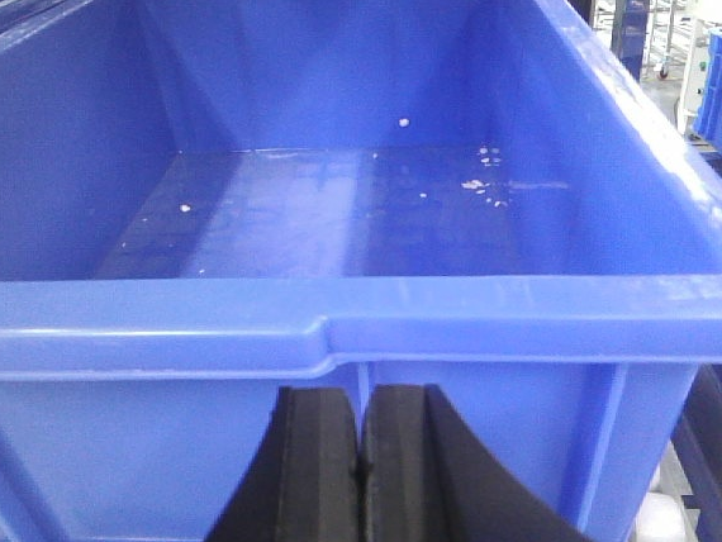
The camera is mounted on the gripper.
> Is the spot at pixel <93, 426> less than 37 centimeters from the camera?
yep
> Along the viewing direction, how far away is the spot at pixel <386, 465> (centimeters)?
8.8 centimeters or so.
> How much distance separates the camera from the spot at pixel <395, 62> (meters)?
Roughly 0.580 meters from the viewpoint.
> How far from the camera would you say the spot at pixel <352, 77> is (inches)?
I'd say 23.2 inches.
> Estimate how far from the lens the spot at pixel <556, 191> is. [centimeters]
About 34.1 centimeters.
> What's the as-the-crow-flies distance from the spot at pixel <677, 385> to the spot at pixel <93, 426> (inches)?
Best guess: 6.5 inches.
